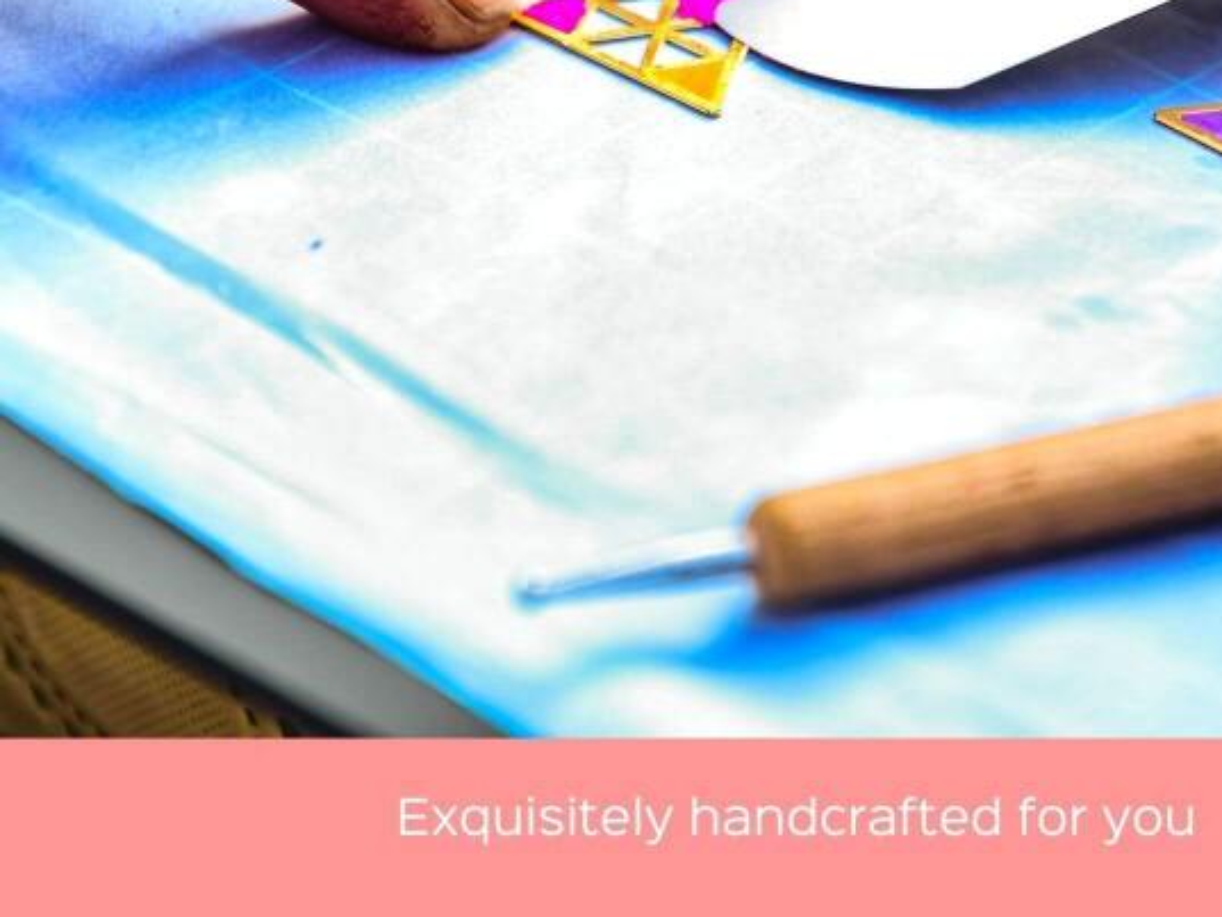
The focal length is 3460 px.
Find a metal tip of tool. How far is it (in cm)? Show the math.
Pixel: (645, 569)
Edges: (515, 597), (745, 547)
Span in pixels = sqrt((745 - 515)^2 + (597 - 547)^2) = 235 px
Actual span: about 1.9 cm
Distance = focal length * actual span / span in pixels = 3460 * 1.9 / 235 = 28.0 cm
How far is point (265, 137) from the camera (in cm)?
33.6
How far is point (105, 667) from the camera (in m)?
0.312
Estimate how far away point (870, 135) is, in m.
0.337
